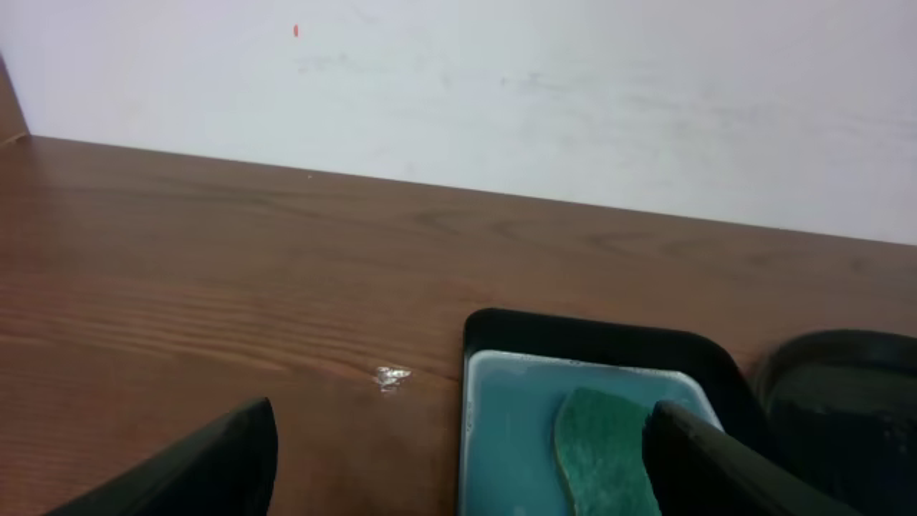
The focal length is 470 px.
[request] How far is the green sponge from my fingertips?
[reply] Distance is 20.1 centimeters.
